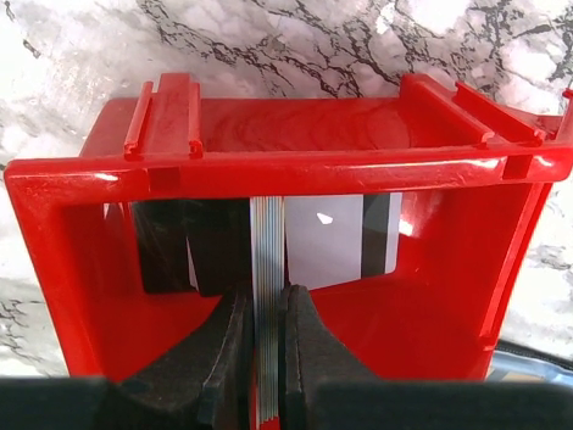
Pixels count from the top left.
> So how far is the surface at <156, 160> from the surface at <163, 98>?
Estimated: 1.9 inches.
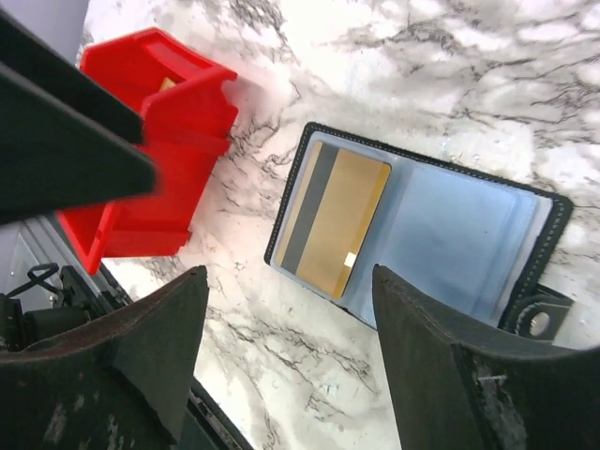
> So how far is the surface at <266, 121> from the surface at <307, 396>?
Estimated: 7.9 inches.
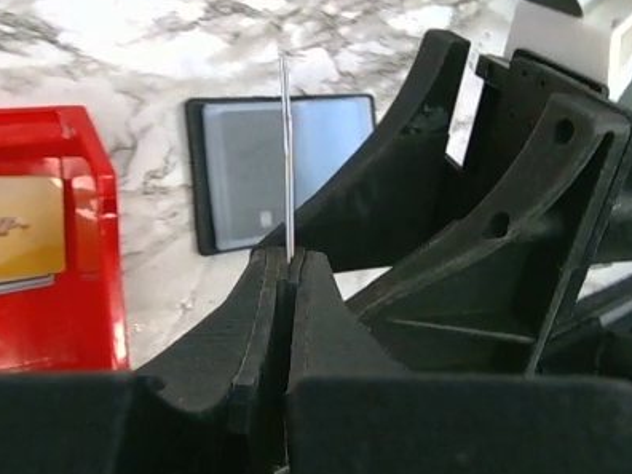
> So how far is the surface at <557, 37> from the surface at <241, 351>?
Estimated: 6.7 inches.
